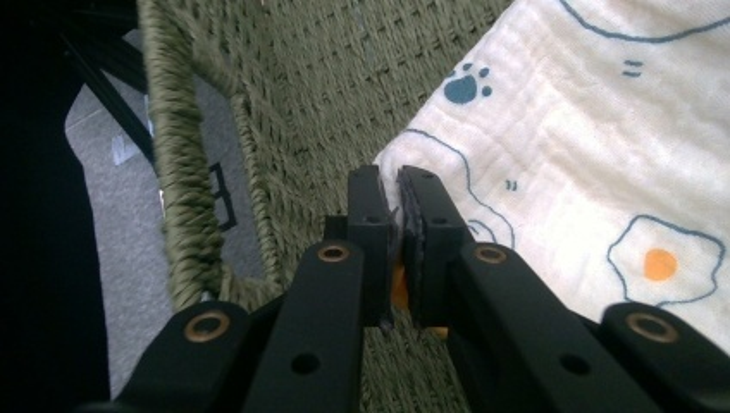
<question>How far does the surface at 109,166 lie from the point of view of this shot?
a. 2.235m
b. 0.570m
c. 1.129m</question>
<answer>c. 1.129m</answer>
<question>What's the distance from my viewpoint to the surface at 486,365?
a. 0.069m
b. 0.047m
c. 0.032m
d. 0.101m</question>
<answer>a. 0.069m</answer>
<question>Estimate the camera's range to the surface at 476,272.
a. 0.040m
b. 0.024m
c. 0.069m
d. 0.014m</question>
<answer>c. 0.069m</answer>
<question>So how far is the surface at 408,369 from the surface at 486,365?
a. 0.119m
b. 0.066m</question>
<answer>a. 0.119m</answer>
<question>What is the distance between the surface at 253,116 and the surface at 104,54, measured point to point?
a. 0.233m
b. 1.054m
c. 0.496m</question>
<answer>b. 1.054m</answer>
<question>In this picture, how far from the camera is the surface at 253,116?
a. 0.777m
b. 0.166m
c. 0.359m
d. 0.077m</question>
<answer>b. 0.166m</answer>
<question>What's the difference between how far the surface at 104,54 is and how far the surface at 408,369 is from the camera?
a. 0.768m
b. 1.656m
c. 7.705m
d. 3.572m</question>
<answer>a. 0.768m</answer>
